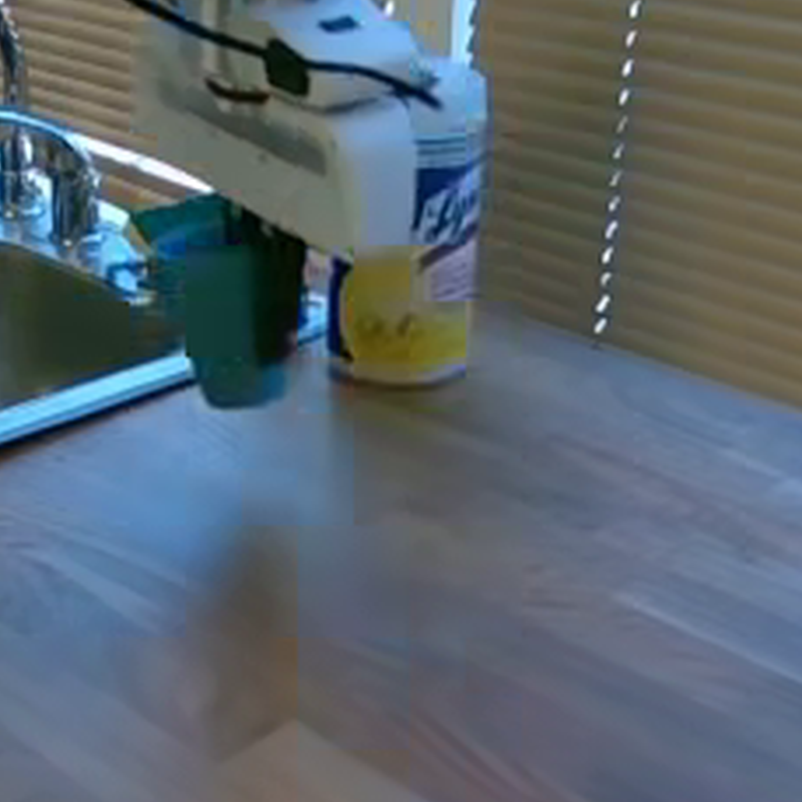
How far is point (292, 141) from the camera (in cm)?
69.6
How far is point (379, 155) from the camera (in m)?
0.656
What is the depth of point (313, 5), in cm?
65.2
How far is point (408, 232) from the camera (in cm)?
68.5
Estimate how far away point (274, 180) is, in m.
0.717
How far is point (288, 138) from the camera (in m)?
0.698
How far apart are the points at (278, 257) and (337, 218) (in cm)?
7.5
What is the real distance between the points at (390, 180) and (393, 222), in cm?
2.1
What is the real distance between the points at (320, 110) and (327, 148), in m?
0.033
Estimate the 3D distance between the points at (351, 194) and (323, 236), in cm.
4.2
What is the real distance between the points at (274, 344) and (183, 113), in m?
0.136
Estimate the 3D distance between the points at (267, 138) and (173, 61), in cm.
8.5
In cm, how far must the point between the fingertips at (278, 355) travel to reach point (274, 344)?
2.0
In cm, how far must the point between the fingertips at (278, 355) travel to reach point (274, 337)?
2.4
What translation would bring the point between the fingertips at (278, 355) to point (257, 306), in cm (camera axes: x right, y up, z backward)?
-1.2, 2.4, 2.3
